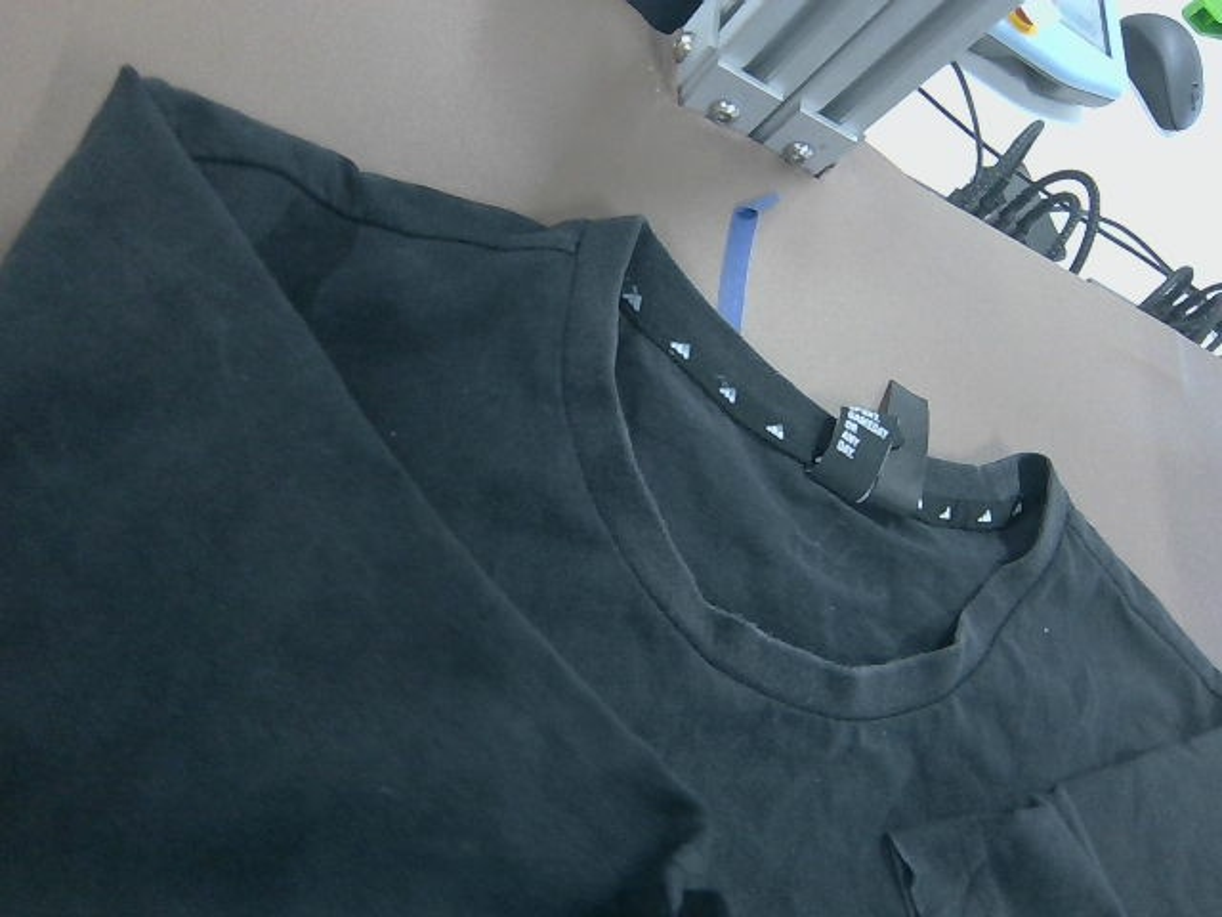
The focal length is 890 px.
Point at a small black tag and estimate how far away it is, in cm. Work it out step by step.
Location: (846, 469)
Edge pixels: (833, 437), (883, 465)
Size in pixels = sqrt((883 - 833)**2 + (465 - 437)**2) = 57 px
True size ~ 2.0 cm
Distance = focal length * true size / size in pixels = 890 * 2.0 / 57 = 31.2 cm
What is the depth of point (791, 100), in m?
0.297
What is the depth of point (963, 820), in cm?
26.7
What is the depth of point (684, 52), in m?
0.298
